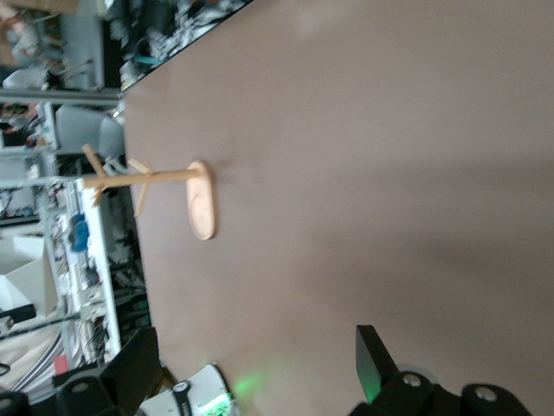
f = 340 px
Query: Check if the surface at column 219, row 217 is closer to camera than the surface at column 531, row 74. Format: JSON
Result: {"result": false}
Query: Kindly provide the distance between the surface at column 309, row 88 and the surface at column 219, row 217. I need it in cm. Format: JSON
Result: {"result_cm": 45.5}
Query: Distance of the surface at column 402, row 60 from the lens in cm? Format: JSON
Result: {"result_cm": 41.9}
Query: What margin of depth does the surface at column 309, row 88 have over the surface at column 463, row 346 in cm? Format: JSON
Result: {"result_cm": 13.6}
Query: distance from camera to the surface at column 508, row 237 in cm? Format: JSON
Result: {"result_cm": 35.7}
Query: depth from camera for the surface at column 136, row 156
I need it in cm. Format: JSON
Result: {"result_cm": 138.6}
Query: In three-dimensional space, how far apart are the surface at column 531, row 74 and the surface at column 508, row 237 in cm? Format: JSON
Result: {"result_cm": 16.4}
